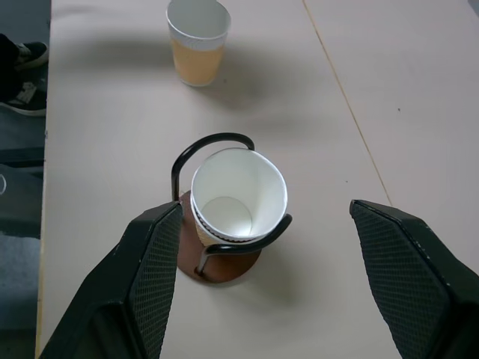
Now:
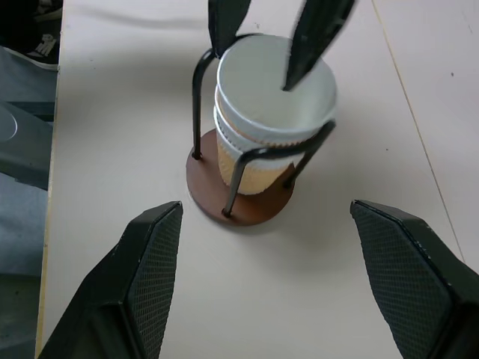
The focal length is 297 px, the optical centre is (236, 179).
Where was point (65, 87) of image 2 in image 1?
[54, 151]
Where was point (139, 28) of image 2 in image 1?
[120, 92]
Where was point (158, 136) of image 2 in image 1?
[142, 191]
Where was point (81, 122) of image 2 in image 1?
[71, 183]
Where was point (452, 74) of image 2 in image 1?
[400, 111]
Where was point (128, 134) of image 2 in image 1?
[114, 191]
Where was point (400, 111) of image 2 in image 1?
[357, 149]
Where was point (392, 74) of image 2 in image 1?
[348, 116]
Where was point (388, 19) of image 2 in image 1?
[341, 67]
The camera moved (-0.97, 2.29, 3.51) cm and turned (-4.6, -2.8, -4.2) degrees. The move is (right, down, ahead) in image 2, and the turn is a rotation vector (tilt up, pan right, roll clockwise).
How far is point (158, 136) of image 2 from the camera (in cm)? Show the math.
Match in image 1: (142, 191)
Lens distortion: small
Corrected for the turn = (142, 191) rotated by (4.6, 2.8, 4.2) degrees = (158, 161)
Disparity in y = 161 - 136 = 25 px
Pixels from centre = 161 - 179 = -18 px
Depth = (focal length * move down - pixels from centre * move ahead) / disparity = (297 * 2.29 - (-18) * 3.51) / 25 = (680.13 - (-63.18)) / 25 = 743.31 / 25 = 29.7 cm
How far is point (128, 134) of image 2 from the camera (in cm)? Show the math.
Match in image 1: (114, 191)
Lens distortion: small
Corrected for the turn = (114, 191) rotated by (4.6, 2.8, 4.2) degrees = (131, 159)
Disparity in y = 159 - 134 = 25 px
Pixels from centre = 159 - 179 = -20 px
Depth = (focal length * move down - pixels from centre * move ahead) / disparity = (297 * 2.29 - (-20) * 3.51) / 25 = (680.13 - (-70.2)) / 25 = 750.33 / 25 = 30.0 cm
